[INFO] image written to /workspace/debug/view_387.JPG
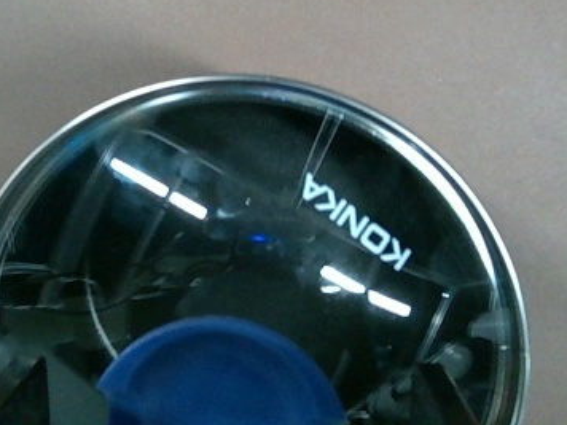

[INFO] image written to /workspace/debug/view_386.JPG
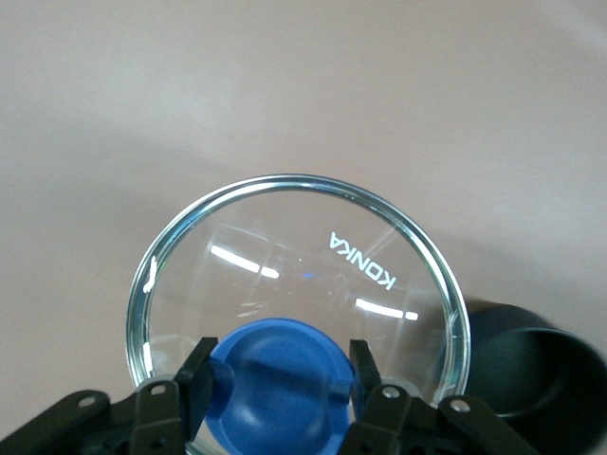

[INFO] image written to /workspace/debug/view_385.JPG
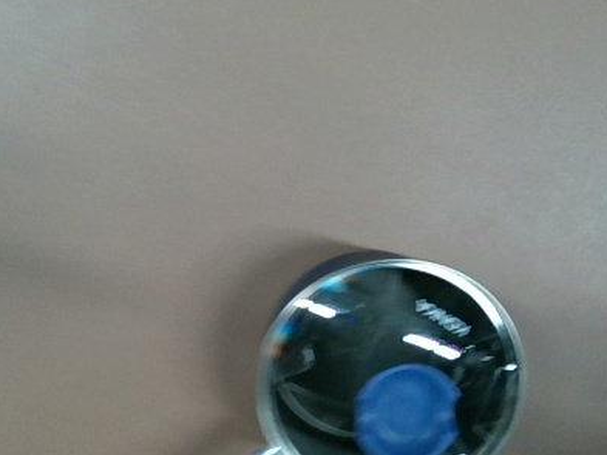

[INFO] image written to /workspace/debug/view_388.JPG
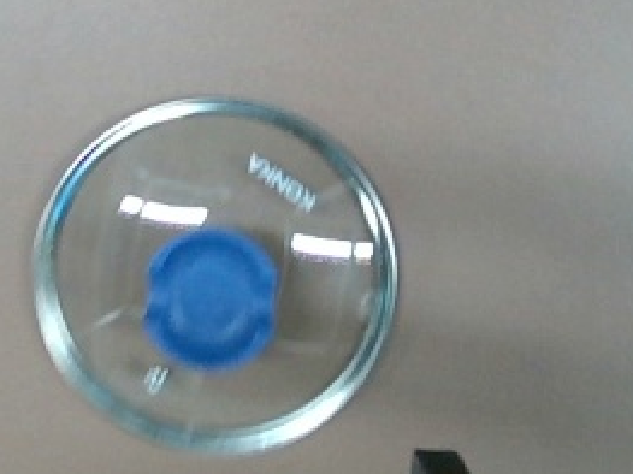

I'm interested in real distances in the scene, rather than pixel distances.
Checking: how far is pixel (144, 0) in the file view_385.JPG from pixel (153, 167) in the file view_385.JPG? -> ~11.5 cm
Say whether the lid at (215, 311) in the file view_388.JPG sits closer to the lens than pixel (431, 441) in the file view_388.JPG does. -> Yes
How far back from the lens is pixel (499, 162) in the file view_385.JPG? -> ~45.6 cm
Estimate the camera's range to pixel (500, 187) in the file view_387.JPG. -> ~25.9 cm
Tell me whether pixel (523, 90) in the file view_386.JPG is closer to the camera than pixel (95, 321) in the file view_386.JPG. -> Yes
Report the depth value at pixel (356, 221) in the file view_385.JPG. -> ~45.4 cm
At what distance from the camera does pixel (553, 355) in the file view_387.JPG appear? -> ~27.1 cm
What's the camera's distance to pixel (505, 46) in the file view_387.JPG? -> ~24.7 cm
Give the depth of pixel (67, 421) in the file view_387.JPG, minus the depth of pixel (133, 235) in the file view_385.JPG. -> -25.1 cm
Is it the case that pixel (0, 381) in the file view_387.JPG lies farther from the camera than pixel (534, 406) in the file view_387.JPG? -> No
